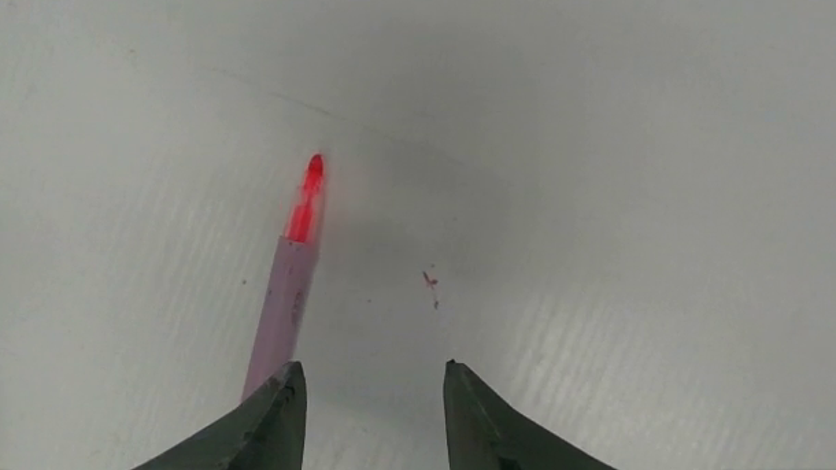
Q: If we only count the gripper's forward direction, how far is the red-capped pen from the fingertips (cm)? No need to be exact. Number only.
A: 4
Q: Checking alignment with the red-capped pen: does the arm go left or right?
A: left
